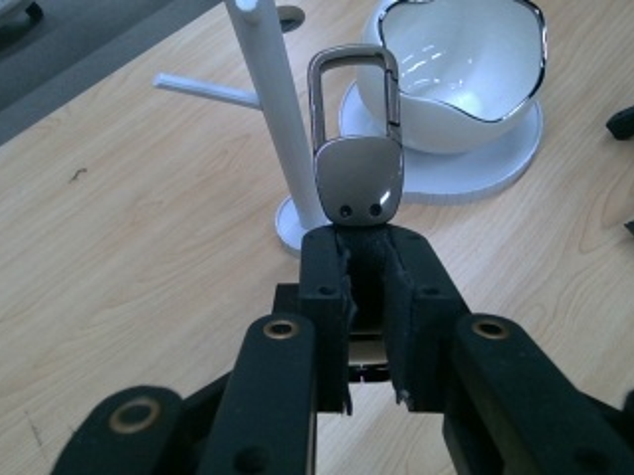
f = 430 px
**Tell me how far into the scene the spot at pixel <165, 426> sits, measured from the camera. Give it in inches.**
Approximately 2 inches.

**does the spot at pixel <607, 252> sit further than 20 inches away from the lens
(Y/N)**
N.

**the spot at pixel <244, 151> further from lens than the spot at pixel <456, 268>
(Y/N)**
Y.

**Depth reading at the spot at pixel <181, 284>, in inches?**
Approximately 13 inches.

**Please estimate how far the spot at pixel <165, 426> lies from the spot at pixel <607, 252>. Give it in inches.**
Approximately 13 inches.

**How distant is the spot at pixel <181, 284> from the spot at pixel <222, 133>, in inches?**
Approximately 6 inches.

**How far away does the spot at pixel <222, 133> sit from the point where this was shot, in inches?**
Approximately 16 inches.

